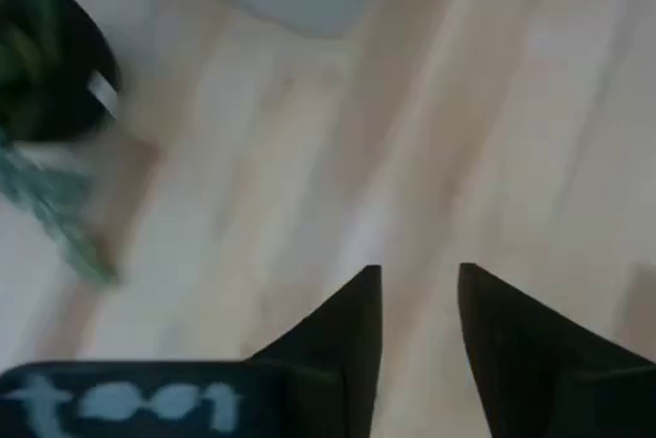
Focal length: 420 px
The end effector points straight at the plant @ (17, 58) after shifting 7.1 inches to the left and 2.2 inches up.
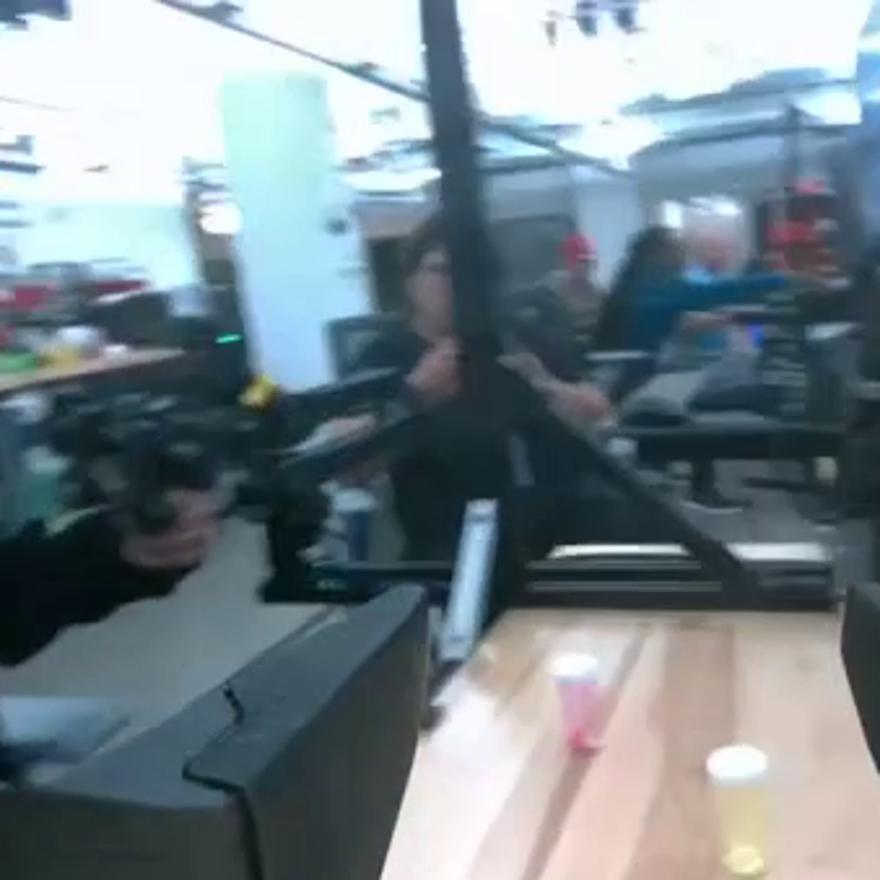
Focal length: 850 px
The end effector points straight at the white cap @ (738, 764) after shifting 3.1 inches to the right and 9.2 inches down.
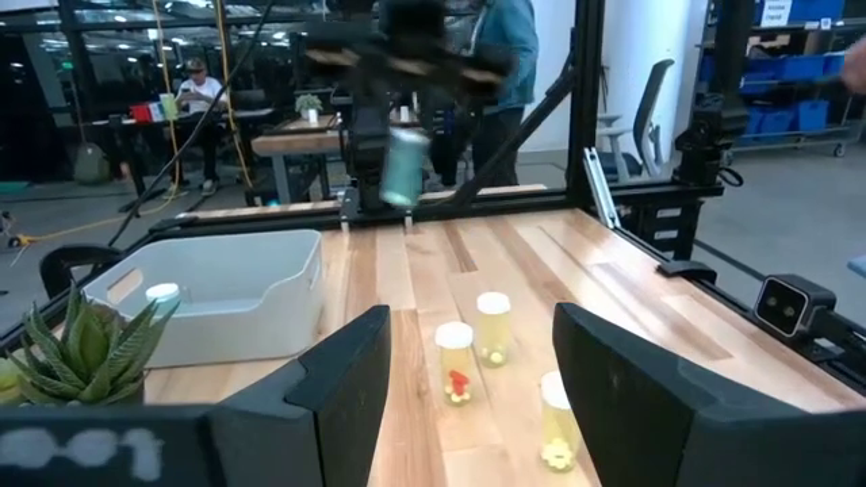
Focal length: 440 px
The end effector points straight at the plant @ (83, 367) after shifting 9.3 inches to the left and 4.4 inches down.
